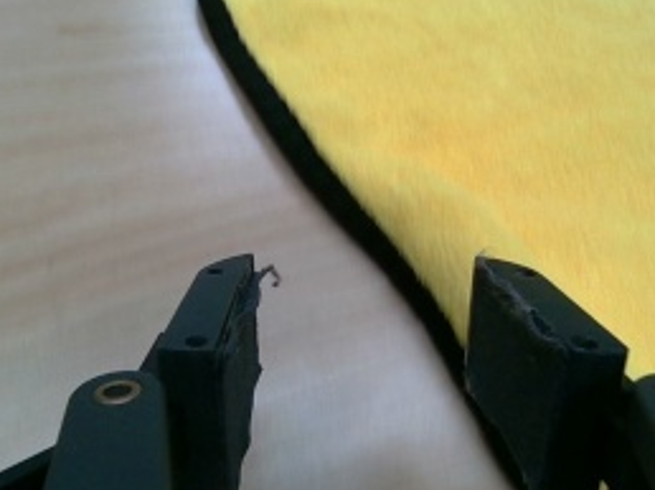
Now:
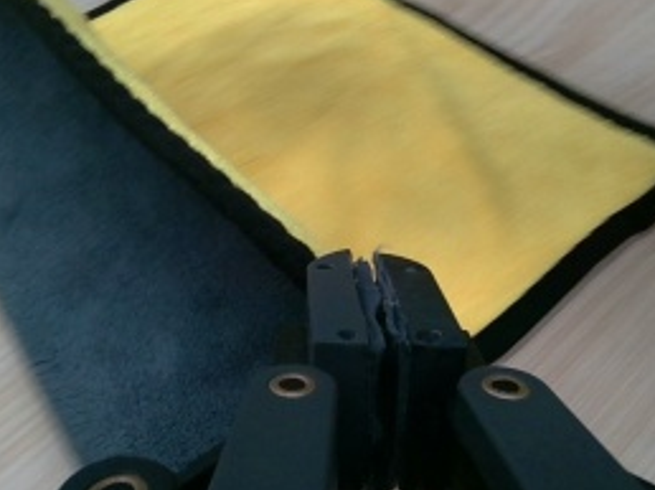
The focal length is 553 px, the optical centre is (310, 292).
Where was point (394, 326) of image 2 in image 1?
on the gripper
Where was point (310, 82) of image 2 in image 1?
out of view
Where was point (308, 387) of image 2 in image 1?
on the gripper
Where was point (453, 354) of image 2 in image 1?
on the gripper
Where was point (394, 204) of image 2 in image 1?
out of view
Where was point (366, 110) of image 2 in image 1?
out of view
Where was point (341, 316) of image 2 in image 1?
on the gripper
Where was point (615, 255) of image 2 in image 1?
out of view
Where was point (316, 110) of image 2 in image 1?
out of view
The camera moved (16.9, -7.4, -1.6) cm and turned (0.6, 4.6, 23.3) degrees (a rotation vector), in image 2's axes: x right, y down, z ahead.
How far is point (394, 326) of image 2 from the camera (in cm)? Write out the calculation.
Match in image 1: it moves with the camera, so can't triangulate
Depth by eye ≈ 9.0 cm
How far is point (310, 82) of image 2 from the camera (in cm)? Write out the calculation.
Match in image 1: out of view, so can't triangulate
Depth by eye ≈ 27.2 cm
